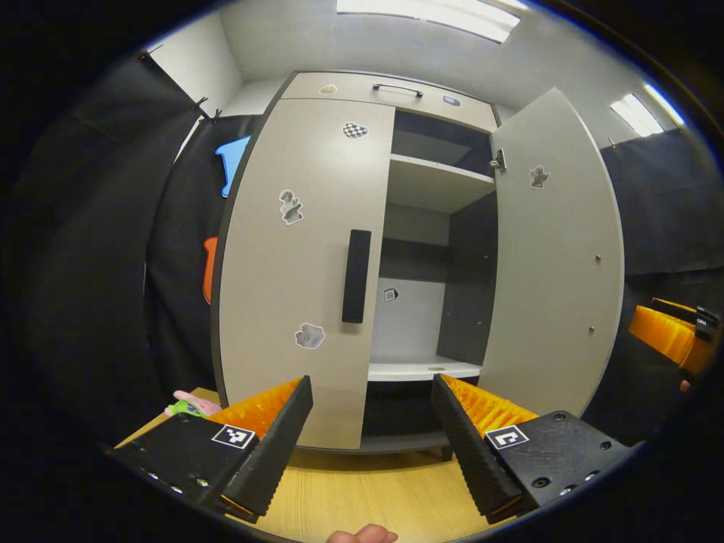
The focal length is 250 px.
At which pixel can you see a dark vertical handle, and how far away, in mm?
(356, 275), 317 mm

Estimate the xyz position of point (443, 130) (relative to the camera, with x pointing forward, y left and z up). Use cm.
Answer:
(43.7, -17.8, 36.6)

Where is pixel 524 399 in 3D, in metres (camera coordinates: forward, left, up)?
(0.259, -0.246, -0.225)

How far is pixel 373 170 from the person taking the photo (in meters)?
0.358

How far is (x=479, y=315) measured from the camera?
1.564ft

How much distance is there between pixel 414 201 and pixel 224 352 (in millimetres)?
588

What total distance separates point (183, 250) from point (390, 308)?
0.735 metres

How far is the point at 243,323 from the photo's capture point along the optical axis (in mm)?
326

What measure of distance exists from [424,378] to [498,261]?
0.285 metres

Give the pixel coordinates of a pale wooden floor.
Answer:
(366, 498)

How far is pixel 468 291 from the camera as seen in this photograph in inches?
21.20

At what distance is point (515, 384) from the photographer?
0.955 feet

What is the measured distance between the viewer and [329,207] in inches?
13.70

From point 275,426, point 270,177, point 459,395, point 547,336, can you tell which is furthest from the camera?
point 270,177

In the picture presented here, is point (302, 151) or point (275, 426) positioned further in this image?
point (302, 151)

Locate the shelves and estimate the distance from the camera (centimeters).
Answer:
[435, 181], 45.8 centimeters

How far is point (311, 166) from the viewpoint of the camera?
0.347 metres

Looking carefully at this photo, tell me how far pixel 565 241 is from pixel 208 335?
0.958 metres

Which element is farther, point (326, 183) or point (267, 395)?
point (326, 183)

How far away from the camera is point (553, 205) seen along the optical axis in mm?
253
